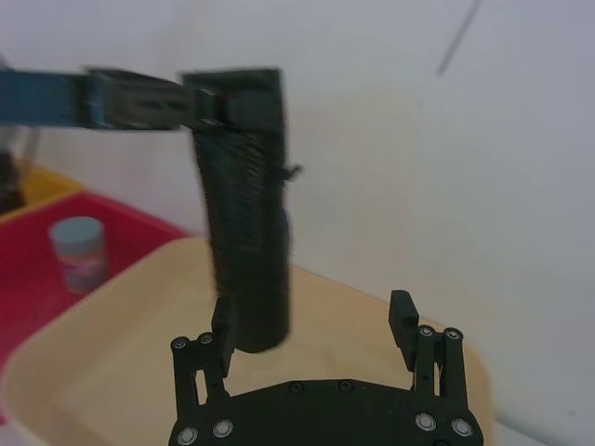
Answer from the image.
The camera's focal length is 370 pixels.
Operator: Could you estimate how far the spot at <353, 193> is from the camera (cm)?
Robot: approximately 35.0 cm
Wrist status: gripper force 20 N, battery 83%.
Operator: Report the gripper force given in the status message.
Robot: The gripper force is 20 N.
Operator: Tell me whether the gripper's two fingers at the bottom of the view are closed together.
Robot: No, they're apart.
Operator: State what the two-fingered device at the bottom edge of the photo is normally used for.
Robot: It is a robot gripper, used for grasping and holding objects.
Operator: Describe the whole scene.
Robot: A black two-fingered gripper faces a beige tray or bin set against a pale wall. A dark, blurry upright object joined to a blue and dark horizontal part reaches in from the left above the tray. Further left is a red bin with a small jar-like container that has a grey-blue top, and something yellow sits behind it.
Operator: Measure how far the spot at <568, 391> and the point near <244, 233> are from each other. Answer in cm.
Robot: approximately 34.6 cm
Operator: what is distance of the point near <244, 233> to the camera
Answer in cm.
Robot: approximately 18.7 cm
